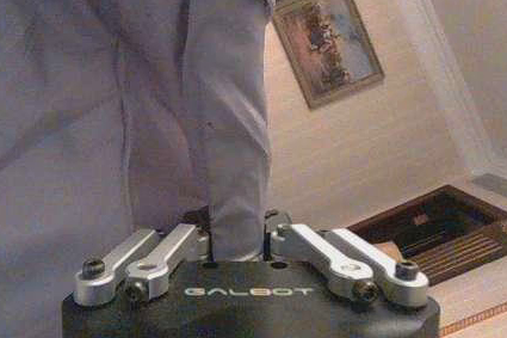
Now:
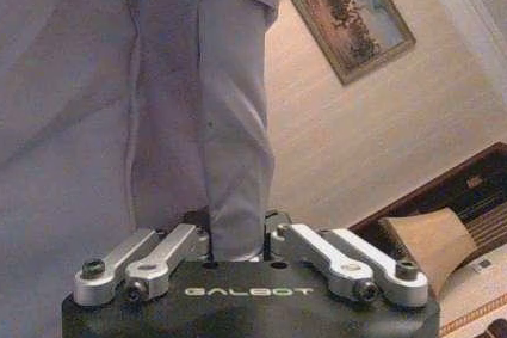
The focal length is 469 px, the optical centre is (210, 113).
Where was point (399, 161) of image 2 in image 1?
[352, 190]
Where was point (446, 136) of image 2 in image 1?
[401, 172]
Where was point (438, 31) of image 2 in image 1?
[406, 70]
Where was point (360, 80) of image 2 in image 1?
[327, 106]
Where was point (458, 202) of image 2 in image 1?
[401, 237]
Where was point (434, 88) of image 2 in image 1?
[396, 124]
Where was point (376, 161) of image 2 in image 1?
[331, 187]
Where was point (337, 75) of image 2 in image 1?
[305, 99]
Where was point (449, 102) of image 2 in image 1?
[407, 139]
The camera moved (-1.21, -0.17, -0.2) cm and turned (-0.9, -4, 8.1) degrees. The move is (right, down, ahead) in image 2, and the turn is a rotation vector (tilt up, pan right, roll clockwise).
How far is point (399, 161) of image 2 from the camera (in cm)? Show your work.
Match in image 1: (352, 190)
Lens distortion: small
Corrected for the turn = (352, 190) rotated by (0.9, 4, -8.1) degrees = (397, 161)
Disparity in x = 397 - 399 = -2 px, too small to triangulate
Estimated depth ≈ 359.2 cm
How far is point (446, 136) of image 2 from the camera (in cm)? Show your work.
Match in image 1: (401, 172)
Lens distortion: small
Corrected for the turn = (401, 172) rotated by (0.9, 4, -8.1) degrees = (446, 136)
Disparity in x = 446 - 446 = 0 px, too small to triangulate
Estimated depth ≈ 353.9 cm
